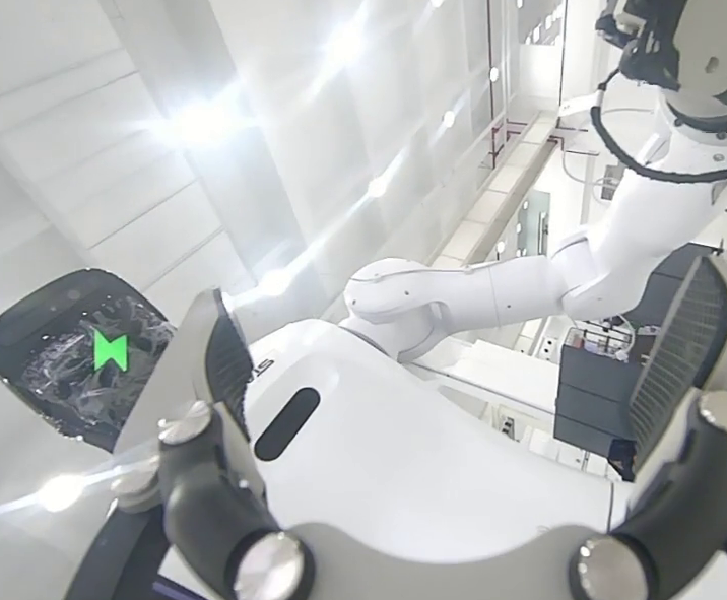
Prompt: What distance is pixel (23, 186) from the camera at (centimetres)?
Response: 324.1 cm

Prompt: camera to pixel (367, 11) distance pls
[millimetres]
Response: 4921 mm

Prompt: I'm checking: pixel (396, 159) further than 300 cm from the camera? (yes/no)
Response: yes

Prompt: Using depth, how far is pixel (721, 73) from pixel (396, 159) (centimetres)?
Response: 620.6 cm

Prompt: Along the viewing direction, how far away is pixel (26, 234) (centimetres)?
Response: 354.8 cm

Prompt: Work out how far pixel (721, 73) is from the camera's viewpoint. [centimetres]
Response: 19.9 cm

